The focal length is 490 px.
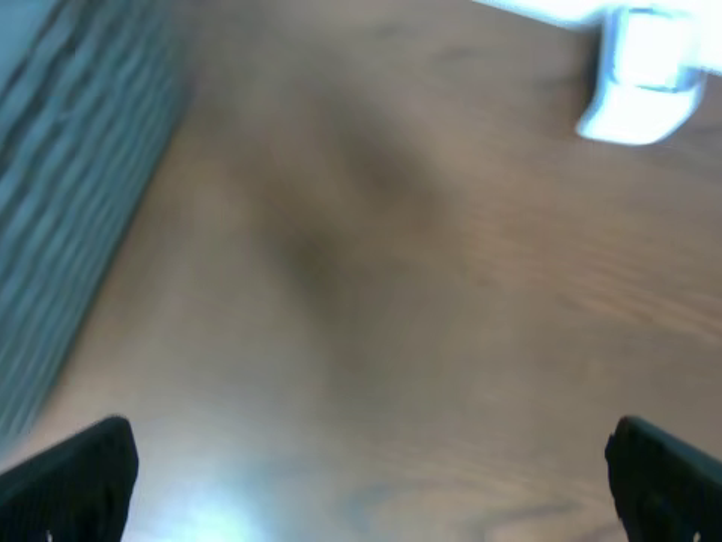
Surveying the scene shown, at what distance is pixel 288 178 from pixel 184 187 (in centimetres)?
9.5

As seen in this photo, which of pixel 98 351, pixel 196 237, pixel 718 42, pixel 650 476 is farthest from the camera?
pixel 718 42

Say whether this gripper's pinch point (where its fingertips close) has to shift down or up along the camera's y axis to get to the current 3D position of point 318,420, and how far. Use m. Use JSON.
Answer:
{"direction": "down", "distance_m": 0.095}

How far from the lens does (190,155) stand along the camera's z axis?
1.492 feet

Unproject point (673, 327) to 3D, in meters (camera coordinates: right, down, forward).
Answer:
(0.323, 0.058, 0.497)

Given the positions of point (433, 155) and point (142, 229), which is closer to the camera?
point (142, 229)

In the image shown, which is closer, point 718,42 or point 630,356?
point 630,356

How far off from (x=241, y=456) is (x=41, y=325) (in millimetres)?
183

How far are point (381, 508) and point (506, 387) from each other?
0.156 meters

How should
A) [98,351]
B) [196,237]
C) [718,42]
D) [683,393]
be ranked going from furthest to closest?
[718,42] > [683,393] > [196,237] > [98,351]

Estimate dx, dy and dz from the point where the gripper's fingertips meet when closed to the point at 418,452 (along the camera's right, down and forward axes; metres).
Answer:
(0.051, 0.126, 0.333)

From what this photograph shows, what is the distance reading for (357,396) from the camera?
43.0 centimetres

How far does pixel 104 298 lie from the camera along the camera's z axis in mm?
413

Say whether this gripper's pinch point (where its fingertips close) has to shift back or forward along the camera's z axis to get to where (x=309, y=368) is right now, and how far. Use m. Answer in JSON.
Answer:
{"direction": "forward", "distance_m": 0.334}

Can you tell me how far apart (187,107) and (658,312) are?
514 millimetres

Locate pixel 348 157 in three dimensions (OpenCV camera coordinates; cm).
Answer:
(-1.3, -11.2, 48.1)

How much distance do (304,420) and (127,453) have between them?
13.22 inches

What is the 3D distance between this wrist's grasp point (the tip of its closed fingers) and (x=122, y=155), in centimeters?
30.1

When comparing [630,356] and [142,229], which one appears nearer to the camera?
[142,229]

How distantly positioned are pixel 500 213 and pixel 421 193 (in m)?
0.083

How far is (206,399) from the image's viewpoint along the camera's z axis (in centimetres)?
40.9

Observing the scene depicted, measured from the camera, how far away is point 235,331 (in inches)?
16.75

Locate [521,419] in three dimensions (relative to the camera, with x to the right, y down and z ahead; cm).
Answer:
(14.9, 13.7, 45.0)

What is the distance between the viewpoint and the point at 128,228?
16.26 inches

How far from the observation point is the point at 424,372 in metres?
0.445

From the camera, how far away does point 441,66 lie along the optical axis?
1.715 feet

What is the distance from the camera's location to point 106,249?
1.217 ft
